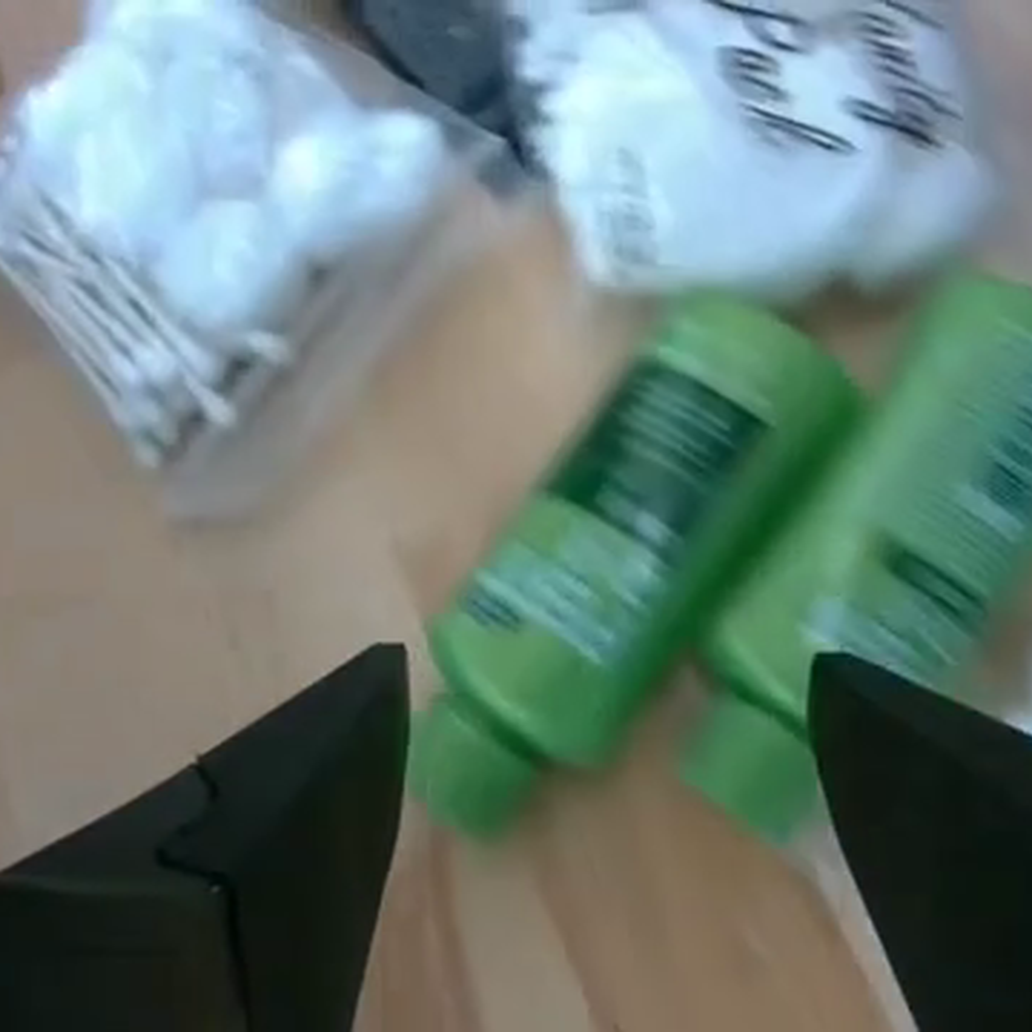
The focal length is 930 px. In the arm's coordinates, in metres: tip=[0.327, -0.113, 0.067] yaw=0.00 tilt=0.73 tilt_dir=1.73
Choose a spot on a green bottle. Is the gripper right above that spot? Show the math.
Green bottle: at (571, 617)
Going straight down, the gripper lands at: (627, 731)
Offset right in the image ≈ -0.008 m
Offset up in the image ≈ 0.016 m
Image right, in the arm's axes = (cos(yaw), sin(yaw)) = (cos(0.00), sin(0.00)) = (1.000, 0.000)
Image up, in the arm's axes = (-sin(yaw), cos(yaw)) = (0.000, 1.000)
Move = offset right × image right + offset up × image up = -0.008 × (1.000, 0.000) + 0.016 × (0.000, 1.000) = (-0.008, 0.016) m
Target = tip + move = (0.327, -0.113) + (-0.008, 0.016) = (0.319, -0.097) m
Length of the move = √((-0.008)² + 0.016²) = 0.018 m
Lined up (within 0.02 m)? 0.018 < 0.02, so yes
